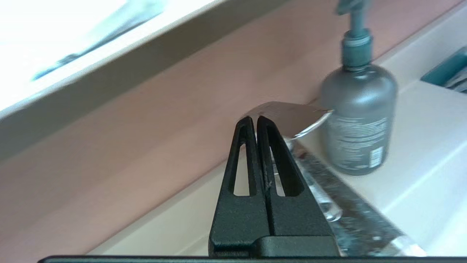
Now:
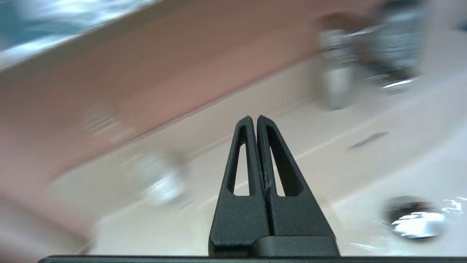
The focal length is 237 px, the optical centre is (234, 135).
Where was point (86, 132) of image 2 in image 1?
out of view
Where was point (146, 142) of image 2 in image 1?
out of view
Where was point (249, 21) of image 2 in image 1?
[134, 131]
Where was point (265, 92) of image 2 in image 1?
[187, 208]
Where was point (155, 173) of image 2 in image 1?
out of view
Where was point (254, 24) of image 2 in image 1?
[144, 133]
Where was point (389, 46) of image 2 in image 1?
[344, 138]
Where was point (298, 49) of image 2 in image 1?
[223, 145]
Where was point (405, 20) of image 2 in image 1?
[359, 109]
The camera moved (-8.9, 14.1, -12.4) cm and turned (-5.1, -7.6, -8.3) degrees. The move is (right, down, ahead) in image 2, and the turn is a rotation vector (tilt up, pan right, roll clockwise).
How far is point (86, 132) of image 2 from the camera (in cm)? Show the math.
Same point in image 1: out of view, so can't triangulate
Estimated depth ~ 38.9 cm
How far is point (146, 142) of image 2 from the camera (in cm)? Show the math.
Same point in image 1: out of view, so can't triangulate
Estimated depth ~ 43.9 cm
